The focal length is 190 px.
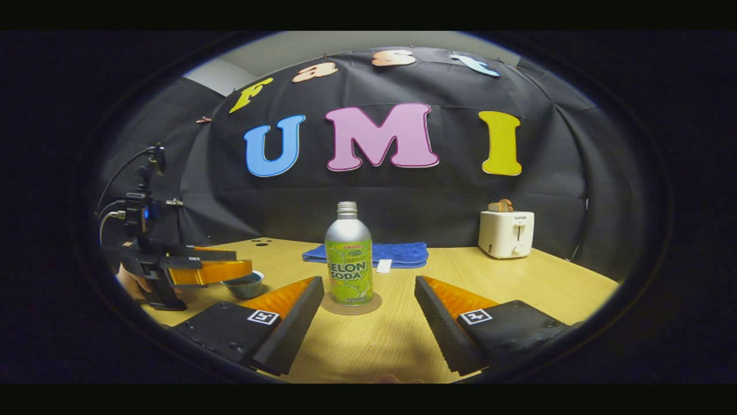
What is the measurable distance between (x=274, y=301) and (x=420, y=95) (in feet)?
2.365

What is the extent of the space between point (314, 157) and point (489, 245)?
658 millimetres

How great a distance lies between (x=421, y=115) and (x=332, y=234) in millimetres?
539

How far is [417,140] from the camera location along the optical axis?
538 mm

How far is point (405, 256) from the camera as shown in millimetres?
451

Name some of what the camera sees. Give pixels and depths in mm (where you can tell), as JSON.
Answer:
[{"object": "teacup", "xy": [244, 283]}, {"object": "bottle", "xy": [349, 259], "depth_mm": 235}, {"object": "white toaster", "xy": [506, 233], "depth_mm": 377}]

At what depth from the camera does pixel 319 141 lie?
1.964ft

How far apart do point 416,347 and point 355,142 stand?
0.629 metres

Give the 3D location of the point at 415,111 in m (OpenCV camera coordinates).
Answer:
(0.154, -0.389, 0.520)

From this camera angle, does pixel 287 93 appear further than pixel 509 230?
Yes

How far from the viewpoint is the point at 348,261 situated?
235 mm

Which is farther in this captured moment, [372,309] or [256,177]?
[256,177]

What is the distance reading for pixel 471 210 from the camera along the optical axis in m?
0.543

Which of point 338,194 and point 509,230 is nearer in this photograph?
point 509,230

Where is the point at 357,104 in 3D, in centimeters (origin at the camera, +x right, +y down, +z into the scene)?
(-4.4, -44.3, 55.5)

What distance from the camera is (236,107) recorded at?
1.862 ft

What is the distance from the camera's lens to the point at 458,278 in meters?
0.335

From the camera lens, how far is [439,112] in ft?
1.654
